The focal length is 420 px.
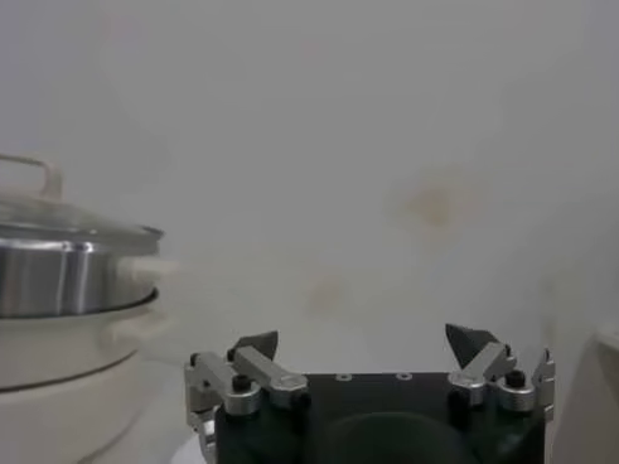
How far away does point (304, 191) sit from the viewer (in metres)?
0.69

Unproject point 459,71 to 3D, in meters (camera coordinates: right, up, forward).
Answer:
(0.243, 0.259, 0.654)

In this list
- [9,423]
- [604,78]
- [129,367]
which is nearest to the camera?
[9,423]

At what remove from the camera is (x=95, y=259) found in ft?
1.27

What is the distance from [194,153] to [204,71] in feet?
0.45

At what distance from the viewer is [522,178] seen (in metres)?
0.64

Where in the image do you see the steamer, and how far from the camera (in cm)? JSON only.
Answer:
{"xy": [25, 272], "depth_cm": 35.0}

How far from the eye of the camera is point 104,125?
0.72 meters

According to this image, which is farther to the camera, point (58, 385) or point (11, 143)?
point (11, 143)

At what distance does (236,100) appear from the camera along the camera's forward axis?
27.62 inches

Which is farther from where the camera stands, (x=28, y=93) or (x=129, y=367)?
(x=28, y=93)

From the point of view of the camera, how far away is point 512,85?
2.115 feet

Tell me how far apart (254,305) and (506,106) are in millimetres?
523

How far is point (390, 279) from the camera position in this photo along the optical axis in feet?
2.19

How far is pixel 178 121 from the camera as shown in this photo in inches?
28.10

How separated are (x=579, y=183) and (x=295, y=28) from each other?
0.53 m

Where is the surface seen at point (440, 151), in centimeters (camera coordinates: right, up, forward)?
(21.3, 12.9, 65.8)

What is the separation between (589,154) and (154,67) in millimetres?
727
